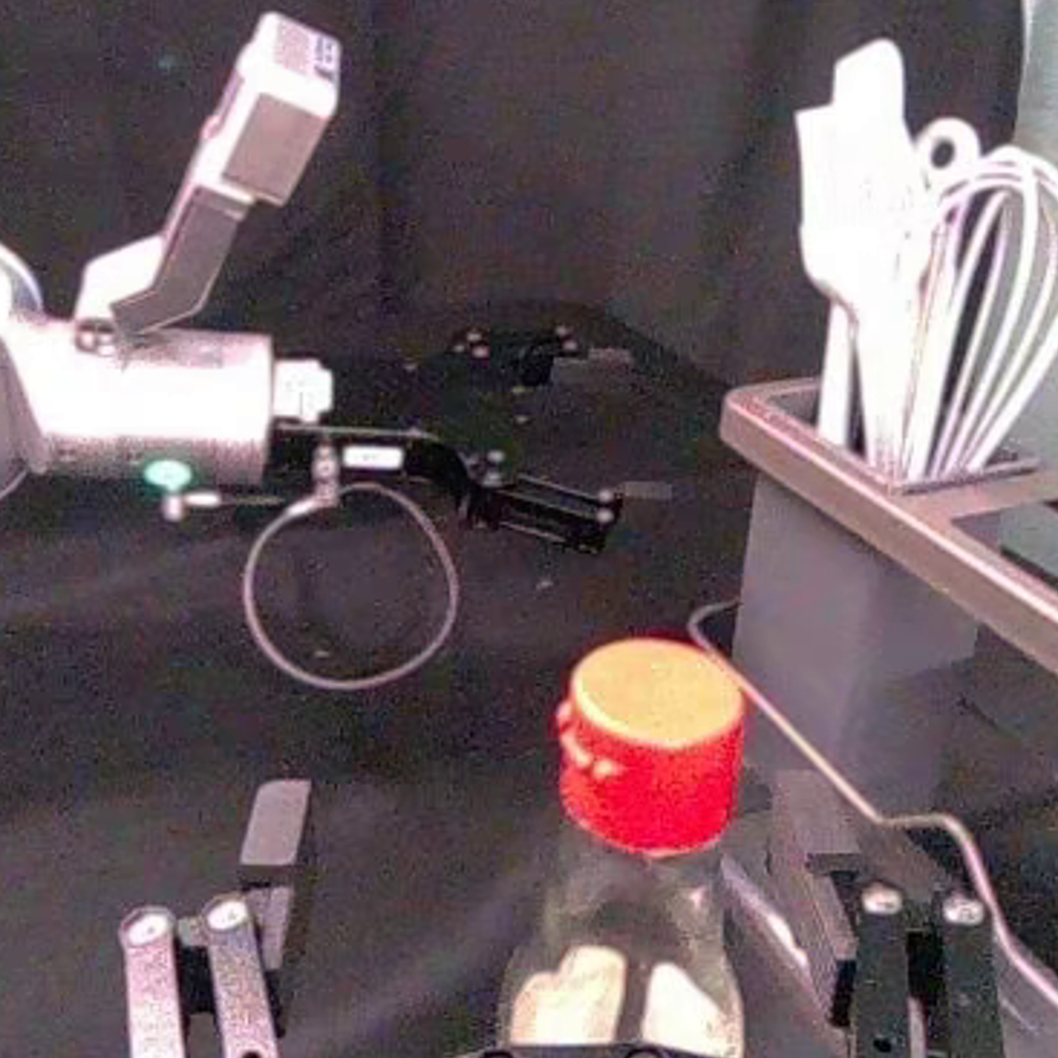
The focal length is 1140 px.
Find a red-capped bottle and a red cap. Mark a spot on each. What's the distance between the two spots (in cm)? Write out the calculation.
Red-capped bottle: pixel (624, 961), depth: about 19.1 cm
Red cap: pixel (650, 722), depth: about 18.0 cm
Gap in the image plane: about 4.4 cm
Depth gap = 19.1 - 18.0 = 1.1 cm
Distance = sqrt(gap in the image plane^2 + depth gap^2) = sqrt(4.4^2 + 1.1^2) = 4.5 cm
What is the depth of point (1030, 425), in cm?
91.5
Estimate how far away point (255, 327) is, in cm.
85.8
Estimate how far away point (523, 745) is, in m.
0.430
